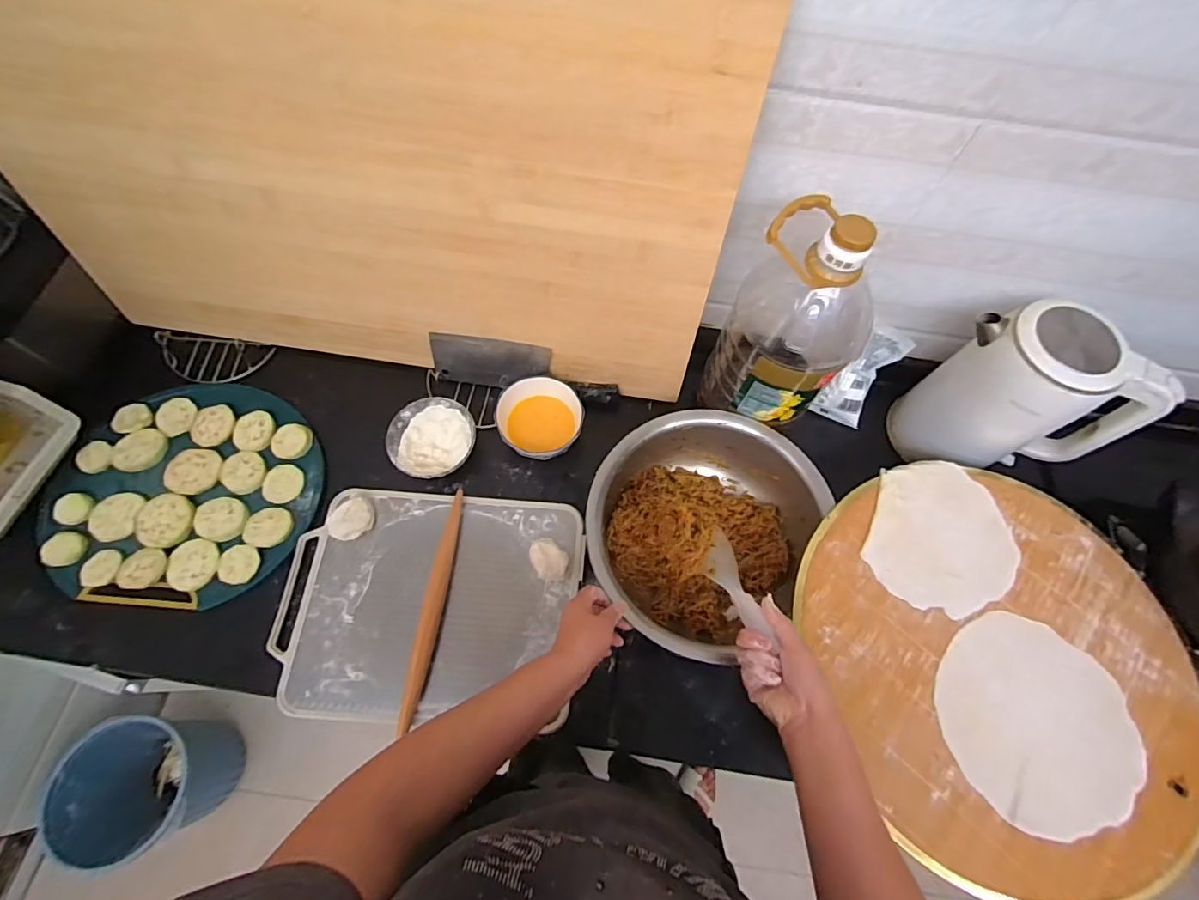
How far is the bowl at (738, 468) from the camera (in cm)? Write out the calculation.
Opposite edges: (746, 417), (651, 641)
Real size ≈ 32.5 cm
Size in the image = √((746 - 651)² + (641 - 417)²) = 243 px
Focal length ≈ 510 px
Distance = focal length × real size / size in the image = 510 × 32.5 / 243 = 68.2 cm
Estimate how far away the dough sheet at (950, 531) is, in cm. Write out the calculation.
Opposite edges: (861, 552), (1020, 552)
Real size ≈ 19.7 cm
Size in the image = 1020 - 861 = 159 px
Distance = focal length × real size / size in the image = 510 × 19.7 / 159 = 63.2 cm
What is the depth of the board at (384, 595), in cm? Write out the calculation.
Opposite edges: (284, 586), (581, 584)
Real size ≈ 39.0 cm
Size in the image = √((581 - 284)² + (586 - 584)²) = 297 px
Distance = focal length × real size / size in the image = 510 × 39.0 / 297 = 67.0 cm
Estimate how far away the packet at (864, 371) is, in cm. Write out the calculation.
Opposite edges: (894, 329), (830, 420)
Real size ≈ 16.7 cm
Size in the image = √((894 - 830)² + (420 - 329)²) = 111 px
Distance = focal length × real size / size in the image = 510 × 16.7 / 111 = 76.7 cm
